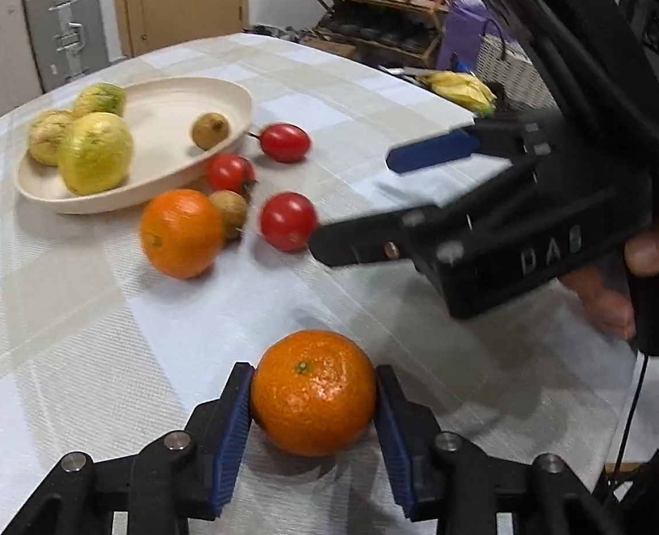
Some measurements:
How far away does the point at <489, 138> sit from the point where this was shot, in centimetres?
Answer: Depth: 19.1 centimetres.
Next, the distance between the point at <489, 138> and the point at <220, 411>. Answer in centimetres.
Answer: Around 20.2 centimetres.
Which is closest to the camera between the point at <375, 97> and the point at <37, 418>?
Answer: Looks like the point at <37, 418>.
